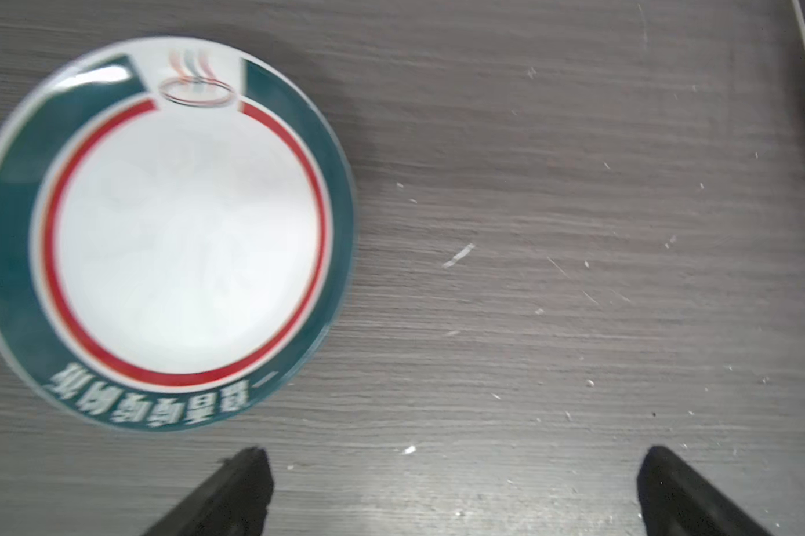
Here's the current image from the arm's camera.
Which direction, left or right, aligns the end effector with the small plate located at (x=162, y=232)?
Left
How far is the small plate beyond where the jaws currently end, along the gripper axis?
About 15.0 cm
